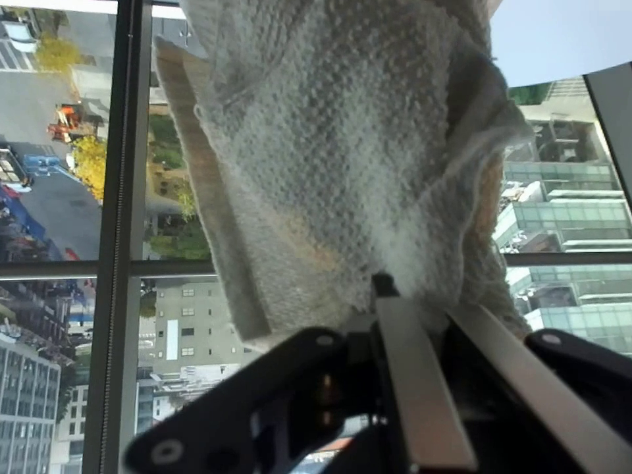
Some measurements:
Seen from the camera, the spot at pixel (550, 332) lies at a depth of 4.9 inches.
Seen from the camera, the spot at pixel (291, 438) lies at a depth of 4.3 inches.
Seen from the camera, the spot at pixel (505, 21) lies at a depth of 26.7 inches.
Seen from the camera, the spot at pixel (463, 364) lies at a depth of 4.8 inches.
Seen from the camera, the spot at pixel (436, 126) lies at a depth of 5.3 inches.
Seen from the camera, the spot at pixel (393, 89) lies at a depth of 5.4 inches.
